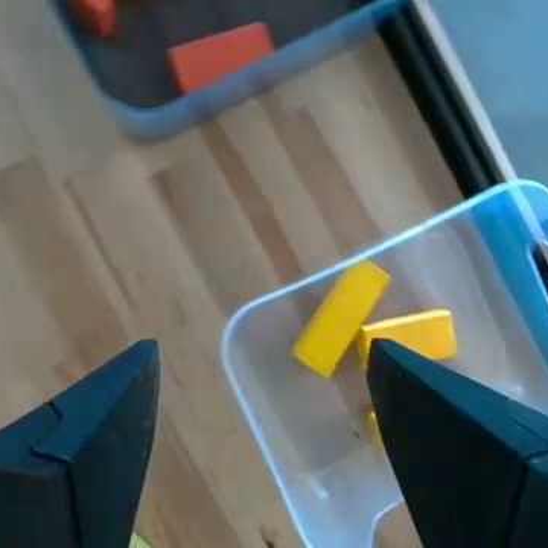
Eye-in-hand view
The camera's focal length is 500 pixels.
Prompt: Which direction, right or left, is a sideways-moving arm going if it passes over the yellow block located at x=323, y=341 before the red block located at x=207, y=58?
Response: left

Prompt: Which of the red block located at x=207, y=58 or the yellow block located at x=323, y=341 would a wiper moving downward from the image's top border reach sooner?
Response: the red block

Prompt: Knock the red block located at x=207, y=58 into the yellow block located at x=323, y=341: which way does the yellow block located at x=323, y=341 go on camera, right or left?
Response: right

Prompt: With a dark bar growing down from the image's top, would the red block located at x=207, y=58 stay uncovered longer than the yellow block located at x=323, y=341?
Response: no

